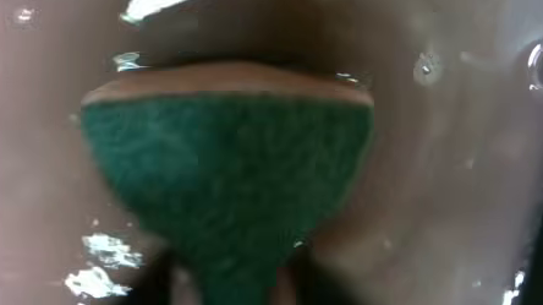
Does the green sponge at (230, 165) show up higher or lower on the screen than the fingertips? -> higher
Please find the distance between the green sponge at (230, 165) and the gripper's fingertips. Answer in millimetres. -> approx 31 mm
